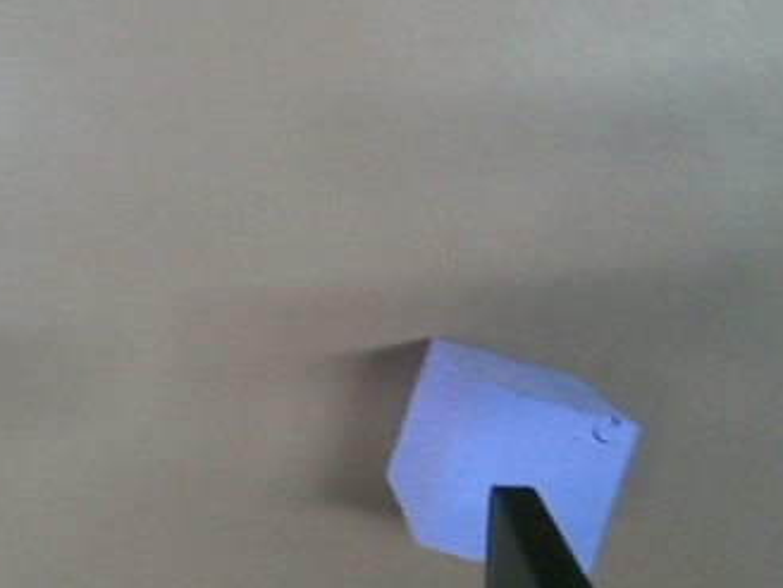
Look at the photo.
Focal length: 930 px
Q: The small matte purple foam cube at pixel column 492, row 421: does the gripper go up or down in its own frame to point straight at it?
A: Down.
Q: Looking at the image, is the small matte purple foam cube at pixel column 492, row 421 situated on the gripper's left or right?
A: Right.
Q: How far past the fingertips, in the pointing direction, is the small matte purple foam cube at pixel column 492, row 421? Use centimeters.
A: Around 14.1 cm.
